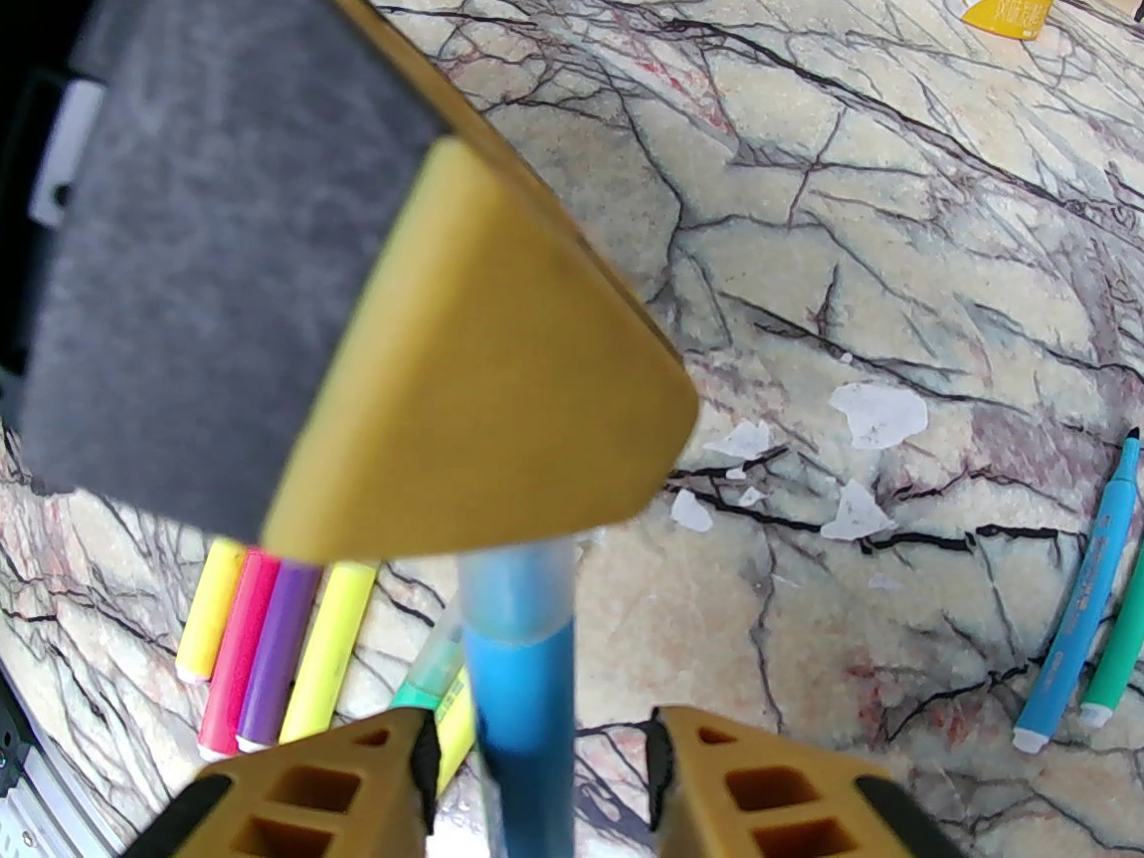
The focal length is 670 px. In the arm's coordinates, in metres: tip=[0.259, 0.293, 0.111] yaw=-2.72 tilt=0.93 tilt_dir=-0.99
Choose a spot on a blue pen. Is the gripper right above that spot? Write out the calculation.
Blue pen: pixel (1080, 619)
Going straight down, the gripper lands at: (562, 686)
Error right in the picture ≈ 0.153 m
Error up in the picture ≈ -0.011 m, after correcting for the viewing angle (in raw pixels, the point is above the landing spot)
Picture right, in the arm's axes = (cos(yaw), sin(yaw)) = (cos(-2.72), sin(-2.72)) = (-0.912, -0.409)
Picture up, in the arm's axes = (-sin(yaw), cos(yaw)) = (0.409, -0.912)
Move = error right * picture right + error up * picture up = 0.153 * (-0.912, -0.409) + (-0.011) * (0.409, -0.912) = (-0.144, -0.053) m
Goal = tip + move = (0.259, 0.293) + (-0.144, -0.053) = (0.115, 0.240) m
Distance to move = sqrt((-0.144)^2 + (-0.053)^2) = 0.153 m
Lined up (within 0.02 m)? 0.153 >= 0.02, so no
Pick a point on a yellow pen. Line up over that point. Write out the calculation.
Yellow pen: pixel (328, 647)
Going straight down, the gripper lands at: (562, 686)
Error right in the picture ≈ -0.101 m
Error up in the picture ≈ 0.002 m
Picture right, in the arm's axes = (cos(yaw), sin(yaw)) = (cos(-2.72), sin(-2.72)) = (-0.912, -0.409)
Picture up, in the arm's axes = (-sin(yaw), cos(yaw)) = (0.409, -0.912)
Move = error right * picture right + error up * picture up = -0.101 * (-0.912, -0.409) + 0.002 * (0.409, -0.912) = (0.093, 0.039) m
Goal = tip + move = (0.259, 0.293) + (0.093, 0.039) = (0.352, 0.332) m
Distance to move = sqrt(0.093^2 + 0.039^2) = 0.101 m
Lined up to begin with (within 0.02 m)? 0.101 >= 0.02, so no
